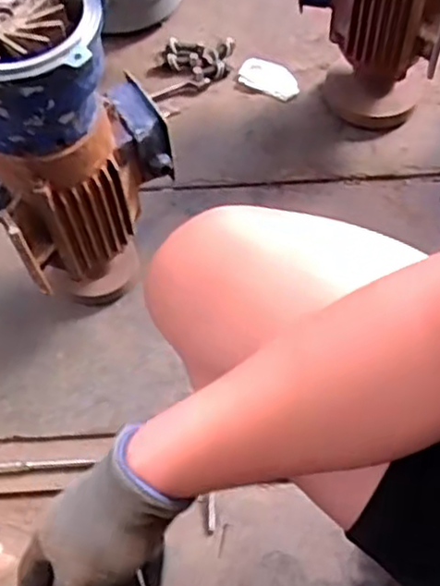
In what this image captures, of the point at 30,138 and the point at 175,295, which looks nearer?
the point at 175,295

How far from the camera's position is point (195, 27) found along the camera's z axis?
146.1 centimetres

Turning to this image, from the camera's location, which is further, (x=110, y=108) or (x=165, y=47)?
(x=165, y=47)

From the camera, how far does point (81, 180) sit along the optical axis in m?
0.775

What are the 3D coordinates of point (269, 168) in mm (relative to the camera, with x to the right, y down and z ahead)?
(87, -214, 1173)

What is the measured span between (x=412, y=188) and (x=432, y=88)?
0.841 feet

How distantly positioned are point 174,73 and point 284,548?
0.902 m

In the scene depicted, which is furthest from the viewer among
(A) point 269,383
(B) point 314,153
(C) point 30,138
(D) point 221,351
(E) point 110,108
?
(B) point 314,153

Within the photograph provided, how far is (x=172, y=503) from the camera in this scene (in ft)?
1.403

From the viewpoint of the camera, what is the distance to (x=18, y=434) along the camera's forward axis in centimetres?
92.2

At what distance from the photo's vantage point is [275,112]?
1.259 meters

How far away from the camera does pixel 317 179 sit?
1.147 m

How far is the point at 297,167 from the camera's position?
1164 mm

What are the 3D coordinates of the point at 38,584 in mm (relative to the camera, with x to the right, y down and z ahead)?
(-130, 209, 487)

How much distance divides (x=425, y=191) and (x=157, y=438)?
2.757 ft

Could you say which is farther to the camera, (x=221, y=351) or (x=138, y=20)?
(x=138, y=20)

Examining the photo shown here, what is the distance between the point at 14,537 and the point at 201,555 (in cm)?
23.8

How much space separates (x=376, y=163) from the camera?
1.166 metres

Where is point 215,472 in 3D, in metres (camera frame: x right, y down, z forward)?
(-0.002, 0.113, 0.421)

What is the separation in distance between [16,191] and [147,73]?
63.2 cm

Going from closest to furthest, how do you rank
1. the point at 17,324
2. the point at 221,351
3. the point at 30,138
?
the point at 221,351 < the point at 30,138 < the point at 17,324

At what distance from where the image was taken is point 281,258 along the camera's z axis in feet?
1.600

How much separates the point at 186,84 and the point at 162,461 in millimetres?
1019
